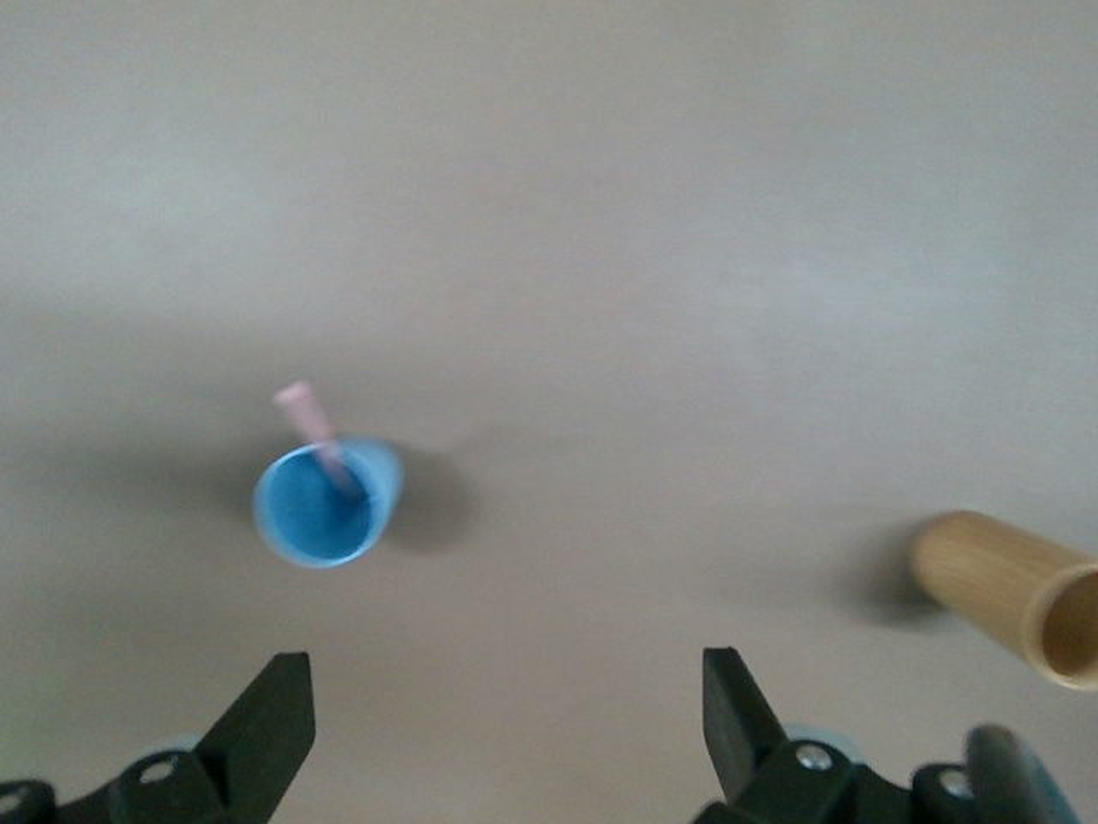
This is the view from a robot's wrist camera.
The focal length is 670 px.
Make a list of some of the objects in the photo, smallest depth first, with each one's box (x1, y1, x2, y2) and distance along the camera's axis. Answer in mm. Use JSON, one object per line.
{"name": "wooden cup", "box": [911, 512, 1098, 690], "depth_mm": 410}
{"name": "blue plastic cup", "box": [254, 439, 403, 568], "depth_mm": 463}

